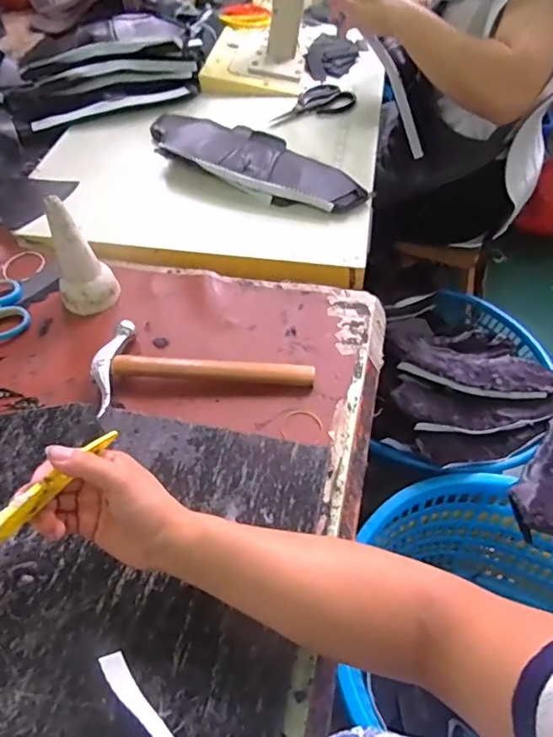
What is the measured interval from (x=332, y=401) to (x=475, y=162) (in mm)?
656

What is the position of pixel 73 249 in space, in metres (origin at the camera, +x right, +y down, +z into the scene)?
(-0.235, -0.138, 0.584)

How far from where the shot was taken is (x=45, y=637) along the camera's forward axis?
39.8 cm

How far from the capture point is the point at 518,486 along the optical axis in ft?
2.569

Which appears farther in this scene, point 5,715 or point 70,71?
point 70,71

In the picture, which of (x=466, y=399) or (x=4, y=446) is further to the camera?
(x=466, y=399)

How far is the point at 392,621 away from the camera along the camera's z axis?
0.347 m

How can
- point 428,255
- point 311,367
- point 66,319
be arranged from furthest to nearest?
point 428,255 → point 66,319 → point 311,367

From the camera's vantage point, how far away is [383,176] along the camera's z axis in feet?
3.363

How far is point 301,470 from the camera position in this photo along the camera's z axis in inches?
18.79

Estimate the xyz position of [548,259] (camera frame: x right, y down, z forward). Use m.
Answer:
(0.902, -0.362, 1.675)

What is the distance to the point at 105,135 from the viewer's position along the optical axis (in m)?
0.869

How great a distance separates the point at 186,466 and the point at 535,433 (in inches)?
26.62

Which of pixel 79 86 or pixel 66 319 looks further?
pixel 79 86

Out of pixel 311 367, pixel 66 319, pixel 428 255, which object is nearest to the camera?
pixel 311 367

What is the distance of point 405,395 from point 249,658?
0.535 metres

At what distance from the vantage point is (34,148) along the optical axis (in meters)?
0.856

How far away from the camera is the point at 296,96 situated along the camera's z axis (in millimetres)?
926

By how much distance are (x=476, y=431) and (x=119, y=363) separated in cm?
60.0

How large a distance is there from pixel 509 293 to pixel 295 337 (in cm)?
135.5

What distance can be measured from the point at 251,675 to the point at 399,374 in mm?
612

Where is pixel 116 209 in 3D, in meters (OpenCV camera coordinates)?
(-0.236, -0.234, 0.745)

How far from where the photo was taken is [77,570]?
0.429m
